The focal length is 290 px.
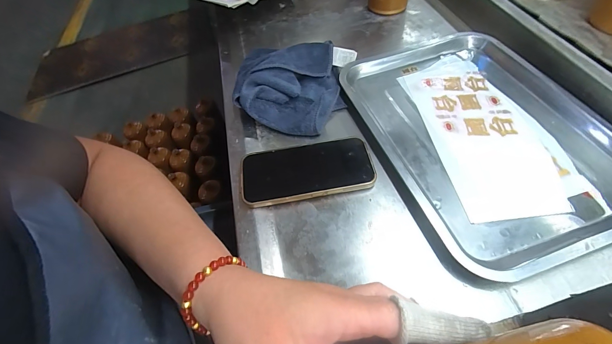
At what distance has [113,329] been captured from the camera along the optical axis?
0.178 m

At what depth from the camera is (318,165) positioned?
0.355m

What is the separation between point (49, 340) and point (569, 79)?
1.880ft

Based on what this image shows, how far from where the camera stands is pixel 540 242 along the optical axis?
0.289m

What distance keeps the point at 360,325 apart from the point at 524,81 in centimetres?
43.9

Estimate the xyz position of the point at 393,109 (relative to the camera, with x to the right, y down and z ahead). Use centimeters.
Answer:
(12.6, -9.0, 42.0)

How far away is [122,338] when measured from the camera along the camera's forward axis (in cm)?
18.1

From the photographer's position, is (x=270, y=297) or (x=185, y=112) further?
(x=185, y=112)

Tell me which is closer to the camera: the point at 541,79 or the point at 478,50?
the point at 541,79

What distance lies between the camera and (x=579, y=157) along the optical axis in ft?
1.165

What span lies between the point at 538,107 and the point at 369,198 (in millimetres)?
276

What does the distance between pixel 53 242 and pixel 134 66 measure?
83.28 inches

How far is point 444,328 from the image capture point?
0.169 meters

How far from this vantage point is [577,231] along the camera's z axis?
0.960 feet

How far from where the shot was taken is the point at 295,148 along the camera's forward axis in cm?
37.7

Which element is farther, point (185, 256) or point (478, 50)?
point (478, 50)

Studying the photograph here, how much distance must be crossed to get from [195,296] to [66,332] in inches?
2.50

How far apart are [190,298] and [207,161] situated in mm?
852

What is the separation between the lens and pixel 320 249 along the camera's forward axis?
1.011 feet

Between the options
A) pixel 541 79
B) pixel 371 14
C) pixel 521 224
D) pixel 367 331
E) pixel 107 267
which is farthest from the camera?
pixel 371 14

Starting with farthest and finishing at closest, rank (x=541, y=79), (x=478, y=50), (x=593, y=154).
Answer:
(x=478, y=50) > (x=541, y=79) > (x=593, y=154)

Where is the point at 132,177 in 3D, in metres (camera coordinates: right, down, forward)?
(-0.162, 0.005, 0.272)

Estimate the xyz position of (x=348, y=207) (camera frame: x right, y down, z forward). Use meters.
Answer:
(0.049, 0.040, 0.332)
